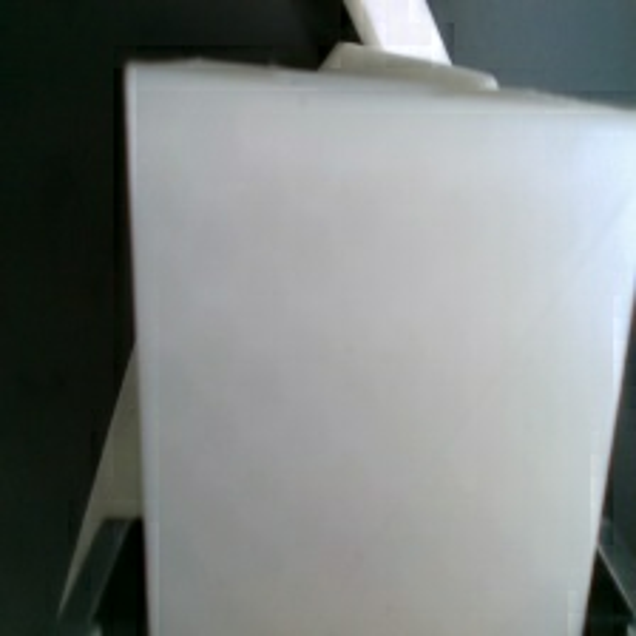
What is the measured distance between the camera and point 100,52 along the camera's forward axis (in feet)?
0.63

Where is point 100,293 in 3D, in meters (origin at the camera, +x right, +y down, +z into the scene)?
(-0.104, -0.005, 0.211)

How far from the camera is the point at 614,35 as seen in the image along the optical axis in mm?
233

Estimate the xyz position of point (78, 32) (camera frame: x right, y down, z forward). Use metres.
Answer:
(-0.103, -0.066, 0.189)

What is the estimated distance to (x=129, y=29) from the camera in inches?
7.58

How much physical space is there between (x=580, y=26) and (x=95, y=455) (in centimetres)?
27.4

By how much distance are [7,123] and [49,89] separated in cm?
2.0

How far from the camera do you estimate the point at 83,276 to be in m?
0.21

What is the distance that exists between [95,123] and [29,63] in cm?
2.8

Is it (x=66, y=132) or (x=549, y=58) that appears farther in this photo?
(x=549, y=58)

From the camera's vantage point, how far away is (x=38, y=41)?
18.7 cm

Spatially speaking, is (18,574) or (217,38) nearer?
(217,38)

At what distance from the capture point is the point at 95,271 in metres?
0.21

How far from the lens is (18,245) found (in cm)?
20.0

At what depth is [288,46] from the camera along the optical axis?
0.20 meters

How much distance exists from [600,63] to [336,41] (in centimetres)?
14.1

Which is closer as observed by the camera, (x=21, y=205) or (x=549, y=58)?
(x=21, y=205)

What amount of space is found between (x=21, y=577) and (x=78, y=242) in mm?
107

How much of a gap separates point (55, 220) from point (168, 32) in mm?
70

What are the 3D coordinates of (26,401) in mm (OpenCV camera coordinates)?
(-140, 24, 214)

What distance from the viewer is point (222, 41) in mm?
200
